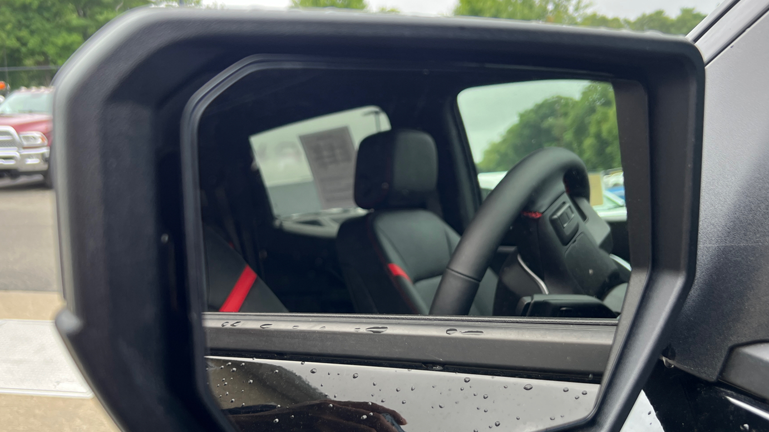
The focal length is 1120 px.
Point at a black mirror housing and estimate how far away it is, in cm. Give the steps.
Pixel: (163, 249)
Edges: (60, 258), (697, 182)
Apparent size = sqrt((697 - 60)**2 + (258 - 182)**2) = 642 px
True size ~ 26.3 cm
Depth = focal length * true size / apparent size = 1120 * 26.3 / 642 = 45.9 cm
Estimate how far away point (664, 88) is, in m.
0.503
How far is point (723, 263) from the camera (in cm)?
51.4
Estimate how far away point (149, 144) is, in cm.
44.7
